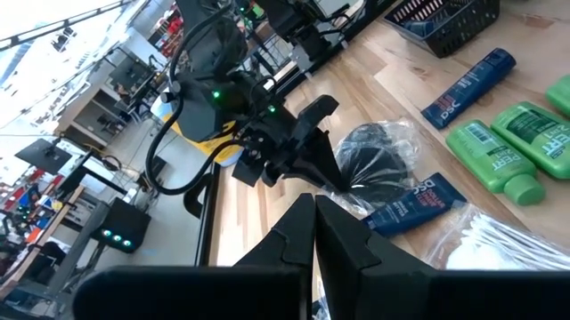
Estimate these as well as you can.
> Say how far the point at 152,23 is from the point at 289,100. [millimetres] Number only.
5457
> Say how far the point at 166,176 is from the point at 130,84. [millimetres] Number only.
2167
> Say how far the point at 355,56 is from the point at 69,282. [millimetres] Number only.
3790
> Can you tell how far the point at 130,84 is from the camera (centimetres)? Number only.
520.4
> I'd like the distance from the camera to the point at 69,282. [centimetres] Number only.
305.7
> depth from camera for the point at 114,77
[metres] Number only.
5.049
